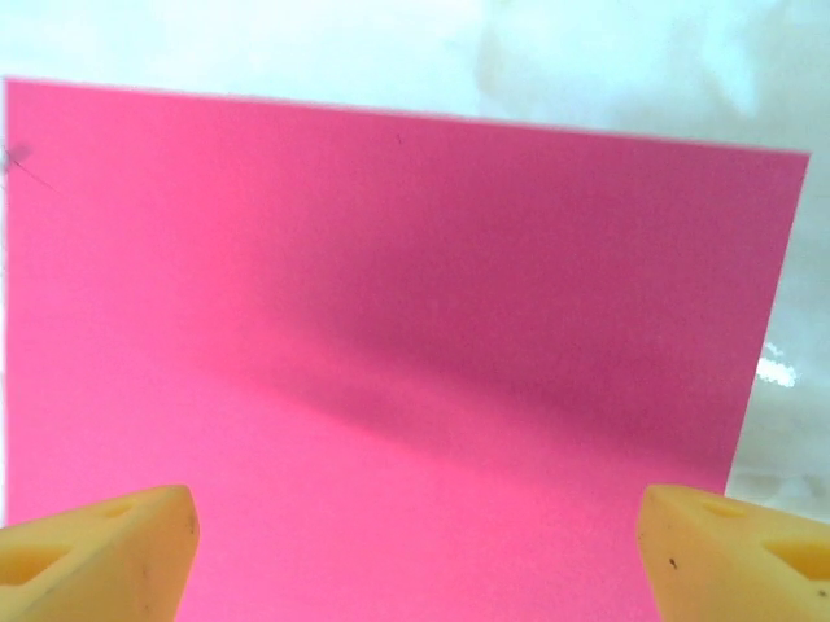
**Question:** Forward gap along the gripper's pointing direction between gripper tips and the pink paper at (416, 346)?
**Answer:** 3.5 centimetres.

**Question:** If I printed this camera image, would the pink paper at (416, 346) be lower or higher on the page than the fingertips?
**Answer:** Higher.

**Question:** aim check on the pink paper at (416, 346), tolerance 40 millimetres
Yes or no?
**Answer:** Yes.

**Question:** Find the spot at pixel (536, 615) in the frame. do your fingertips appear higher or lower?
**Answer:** Higher.

